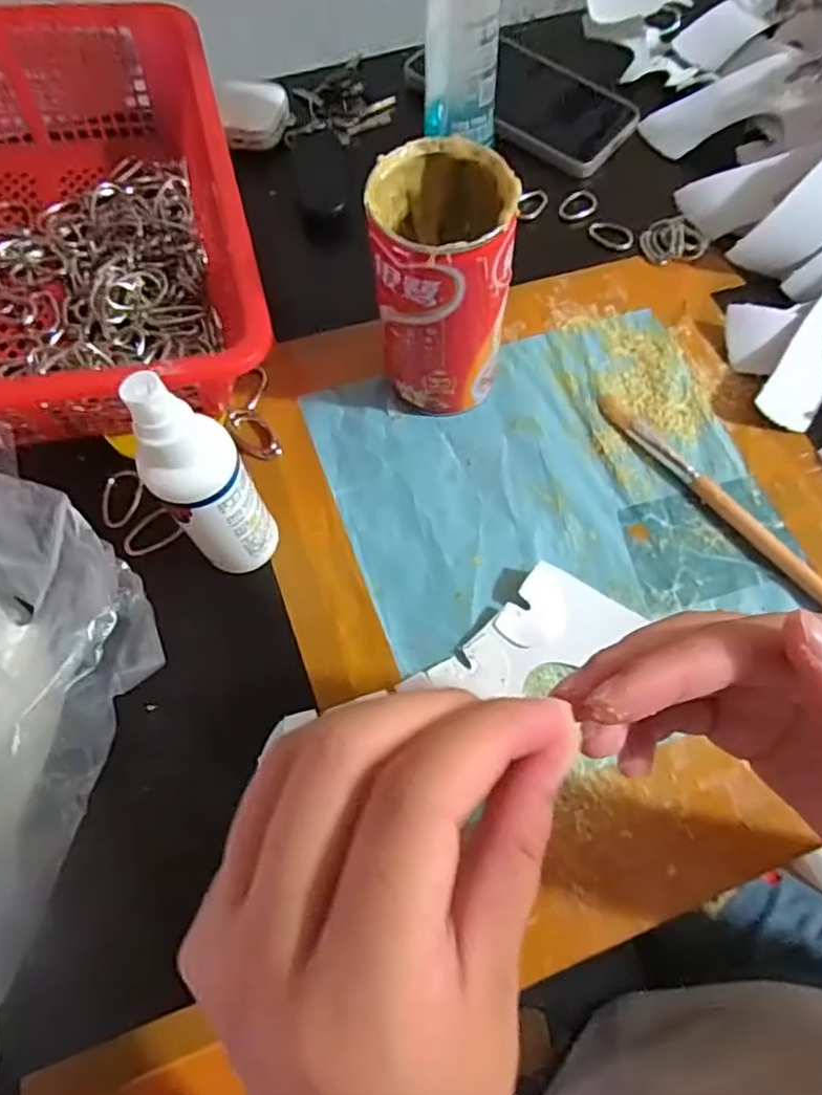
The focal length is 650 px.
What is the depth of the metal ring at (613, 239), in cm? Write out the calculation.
Endpoints: (587, 228), (634, 245)
Actual span ~ 3.3 cm
Span in pixels = sqrt((634 - 587)**2 + (245 - 228)**2) = 50 px
Distance from the camera = focal length * actual span / span in pixels = 650 * 3.3 / 50 = 42.9 cm
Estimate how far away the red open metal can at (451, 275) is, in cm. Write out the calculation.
Endpoints: (441, 137), (441, 415)
Actual span ~ 14.0 cm
Span in pixels = 415 - 137 = 278 px
Distance from the camera = focal length * actual span / span in pixels = 650 * 14.0 / 278 = 32.7 cm
